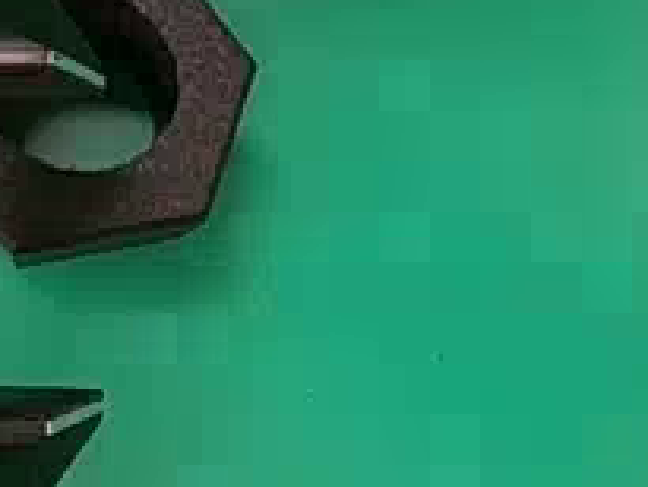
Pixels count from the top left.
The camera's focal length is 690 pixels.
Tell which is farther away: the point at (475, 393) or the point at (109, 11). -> Given the point at (475, 393) and the point at (109, 11), the farther one from the lens is the point at (475, 393).
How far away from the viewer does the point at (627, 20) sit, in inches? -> Relative to the camera, the point at (627, 20) sits at a depth of 13.1 in.
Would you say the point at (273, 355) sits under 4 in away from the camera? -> no
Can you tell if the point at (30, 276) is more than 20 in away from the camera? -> no
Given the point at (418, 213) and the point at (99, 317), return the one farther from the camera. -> Of the point at (418, 213) and the point at (99, 317), the camera is farther from the point at (418, 213).
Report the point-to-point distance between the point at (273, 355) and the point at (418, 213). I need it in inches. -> The distance separating the point at (273, 355) and the point at (418, 213) is roughly 3.2 in.
